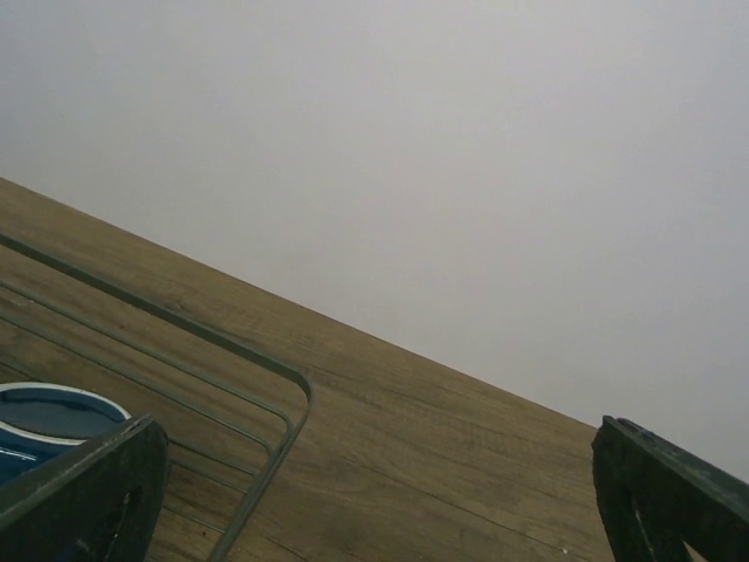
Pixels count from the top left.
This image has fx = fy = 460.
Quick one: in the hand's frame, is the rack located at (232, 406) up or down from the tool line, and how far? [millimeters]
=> Move the gripper 197 mm down.
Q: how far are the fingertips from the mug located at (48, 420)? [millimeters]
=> My estimate: 222 mm.
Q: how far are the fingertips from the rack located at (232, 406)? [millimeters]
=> My estimate: 337 mm.
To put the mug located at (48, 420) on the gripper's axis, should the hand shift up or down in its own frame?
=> Go down.
